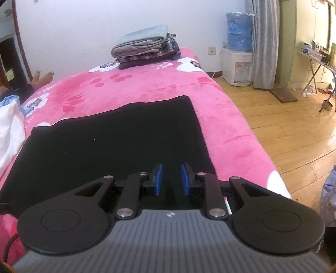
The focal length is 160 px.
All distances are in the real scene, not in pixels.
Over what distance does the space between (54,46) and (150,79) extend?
5.564 ft

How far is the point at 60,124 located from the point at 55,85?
54.5cm

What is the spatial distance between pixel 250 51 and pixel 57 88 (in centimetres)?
151.9

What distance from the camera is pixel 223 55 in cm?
141.8

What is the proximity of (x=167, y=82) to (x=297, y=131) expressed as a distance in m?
1.092

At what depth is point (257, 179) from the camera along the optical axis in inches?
6.85

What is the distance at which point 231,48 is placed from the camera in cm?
125.1

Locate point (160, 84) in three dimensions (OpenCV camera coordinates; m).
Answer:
(-0.028, -0.136, 0.417)

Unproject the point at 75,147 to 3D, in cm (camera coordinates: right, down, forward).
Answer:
(-17.7, 2.5, 25.7)

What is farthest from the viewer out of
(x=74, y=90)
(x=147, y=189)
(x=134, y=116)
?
(x=74, y=90)

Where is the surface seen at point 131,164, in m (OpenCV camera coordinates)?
(-0.055, 0.042, 0.212)

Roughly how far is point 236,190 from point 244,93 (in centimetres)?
150.3

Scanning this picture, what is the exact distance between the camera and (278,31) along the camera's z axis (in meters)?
0.888

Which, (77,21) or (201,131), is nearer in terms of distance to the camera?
(201,131)

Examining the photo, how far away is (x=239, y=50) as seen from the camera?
3.947ft

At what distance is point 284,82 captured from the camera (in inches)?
49.43

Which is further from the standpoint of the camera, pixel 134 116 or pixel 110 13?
pixel 110 13

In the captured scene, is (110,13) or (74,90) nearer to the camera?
(74,90)

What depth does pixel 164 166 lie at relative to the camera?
0.202 meters

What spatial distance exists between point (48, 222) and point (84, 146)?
238mm

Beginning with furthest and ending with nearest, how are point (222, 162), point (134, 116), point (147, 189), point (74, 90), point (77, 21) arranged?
point (77, 21) > point (74, 90) > point (134, 116) > point (222, 162) > point (147, 189)

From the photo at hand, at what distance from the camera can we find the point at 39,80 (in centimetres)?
79.1

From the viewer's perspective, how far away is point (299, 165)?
2.367 feet
